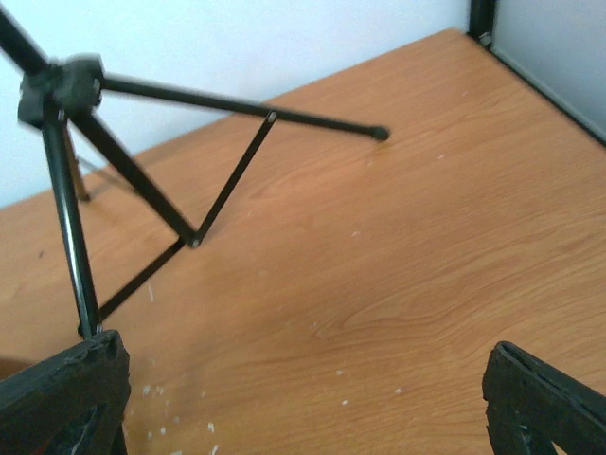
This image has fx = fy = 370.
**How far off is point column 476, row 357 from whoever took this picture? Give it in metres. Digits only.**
0.278

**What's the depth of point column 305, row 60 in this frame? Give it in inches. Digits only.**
21.4

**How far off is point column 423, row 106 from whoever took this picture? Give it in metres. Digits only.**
0.462

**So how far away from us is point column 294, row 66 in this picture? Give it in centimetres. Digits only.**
54.8

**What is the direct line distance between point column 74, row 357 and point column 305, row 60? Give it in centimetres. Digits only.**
54.2

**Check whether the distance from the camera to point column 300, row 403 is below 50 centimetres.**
Yep

